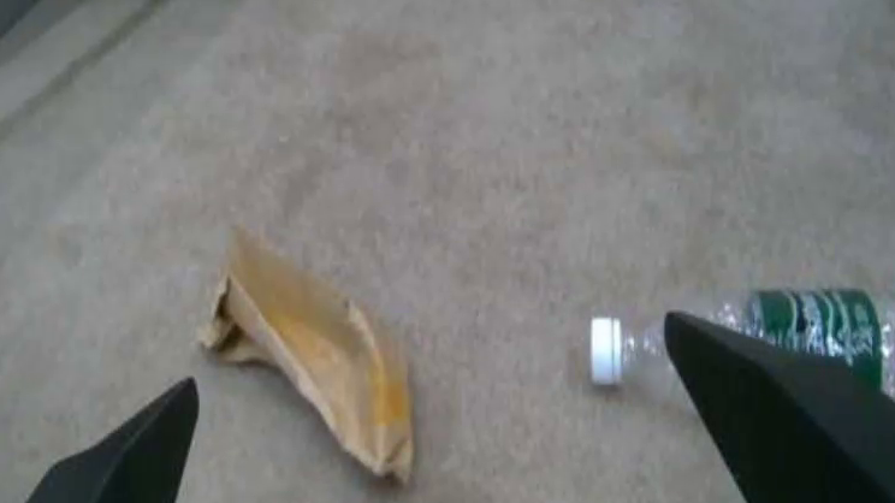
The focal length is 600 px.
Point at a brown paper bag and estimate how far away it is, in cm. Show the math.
Position in the image: (315, 356)
Edge pixels: (220, 281), (413, 424)
Size in the image = √((413 − 220)² + (424 − 281)²) = 240 px
Actual size ≈ 15.0 cm
Distance from the camera = focal length × actual size ÷ size in the image = 600 × 15.0 ÷ 240 = 37.5 cm
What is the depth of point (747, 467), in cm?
10.6
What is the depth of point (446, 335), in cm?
41.5
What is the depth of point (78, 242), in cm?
53.4
